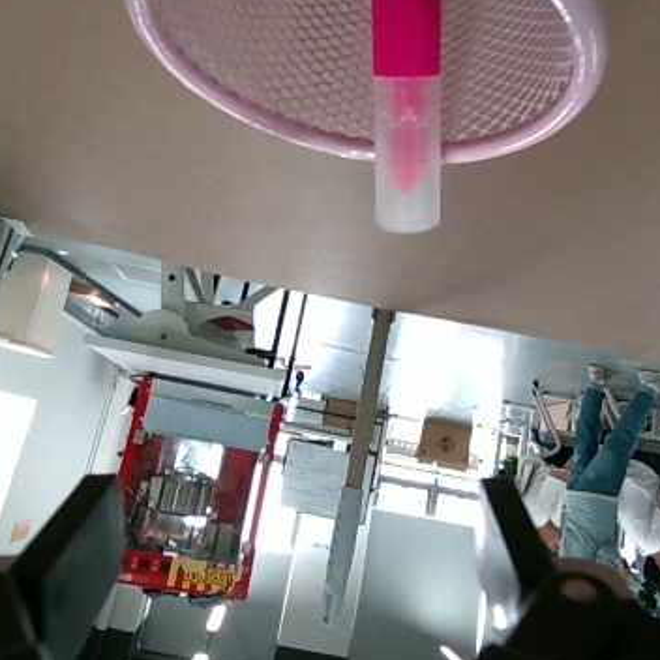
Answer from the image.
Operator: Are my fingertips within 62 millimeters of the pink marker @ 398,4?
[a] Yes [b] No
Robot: [b] No
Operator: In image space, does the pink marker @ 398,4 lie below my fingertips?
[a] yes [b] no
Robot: [b] no
